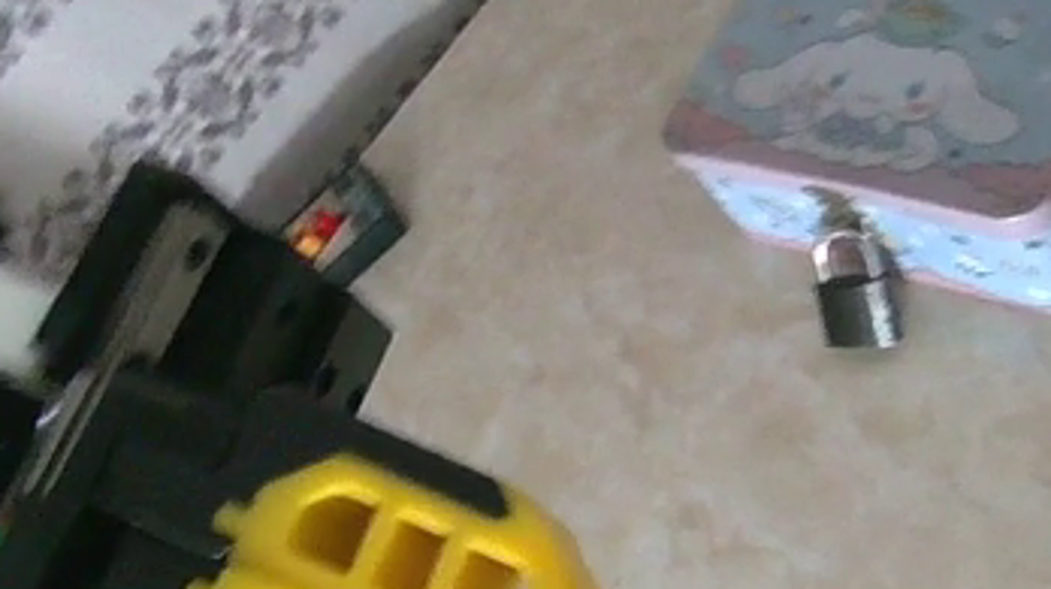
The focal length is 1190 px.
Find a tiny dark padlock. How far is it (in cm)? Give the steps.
Position in the image: (862, 288)
Edges: (852, 227), (862, 344)
Apparent size = sqrt((862 - 852)**2 + (344 - 227)**2) = 117 px
Actual size ~ 4.8 cm
Distance = focal length * actual size / apparent size = 1190 * 4.8 / 117 = 48.8 cm
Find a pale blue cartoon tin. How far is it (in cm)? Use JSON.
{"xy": [961, 83], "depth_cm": 43.7}
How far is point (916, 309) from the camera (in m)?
0.487
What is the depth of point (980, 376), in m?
0.458
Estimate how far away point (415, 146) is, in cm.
72.5
